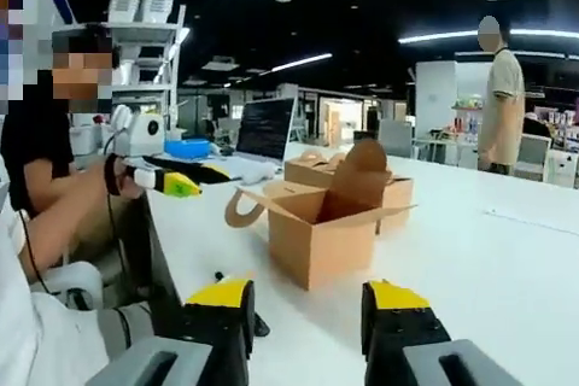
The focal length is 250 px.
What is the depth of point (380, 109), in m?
5.316
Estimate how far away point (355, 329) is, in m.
0.193
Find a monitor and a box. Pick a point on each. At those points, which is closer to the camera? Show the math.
Monitor: at (264, 126), depth ≈ 96.4 cm
Box: at (321, 228), depth ≈ 24.2 cm
Comparison: 24.2 < 96.4
Closer: box
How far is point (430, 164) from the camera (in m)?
1.070
